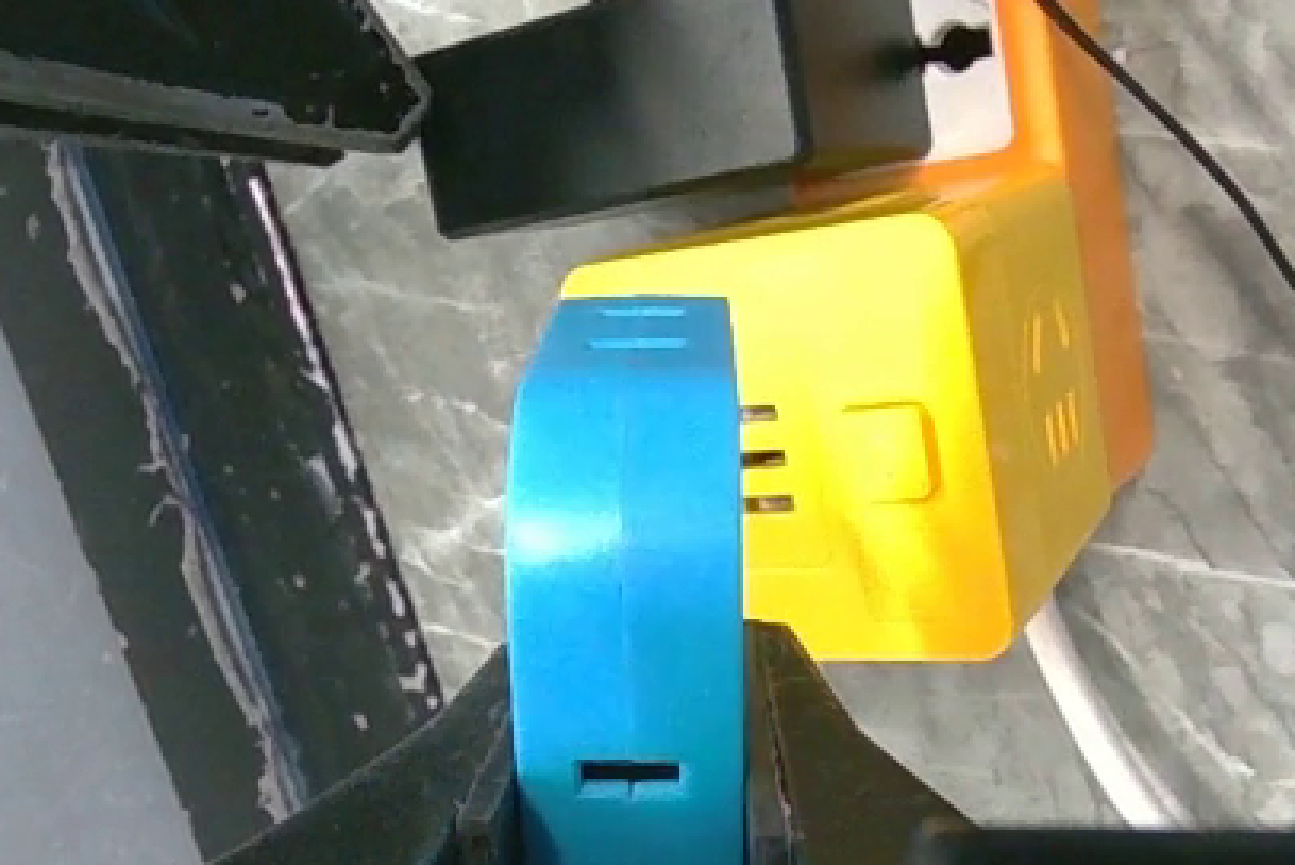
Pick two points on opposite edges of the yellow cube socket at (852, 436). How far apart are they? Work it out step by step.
Physical size ≈ 5.9 cm
Edges: (811, 215), (894, 658)
Apparent size = √((894 - 811)² + (658 - 215)²) = 451 px
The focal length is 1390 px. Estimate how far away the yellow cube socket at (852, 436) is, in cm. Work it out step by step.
Distance from the camera = focal length × physical size / apparent size = 1390 × 5.9 / 451 = 18.2 cm
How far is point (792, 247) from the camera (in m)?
0.178
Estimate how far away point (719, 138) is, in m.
0.196
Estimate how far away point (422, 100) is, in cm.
20.8
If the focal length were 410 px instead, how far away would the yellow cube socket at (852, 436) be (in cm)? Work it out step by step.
Distance from the camera = focal length × physical size / apparent size = 410 × 5.9 / 451 = 5.4 cm
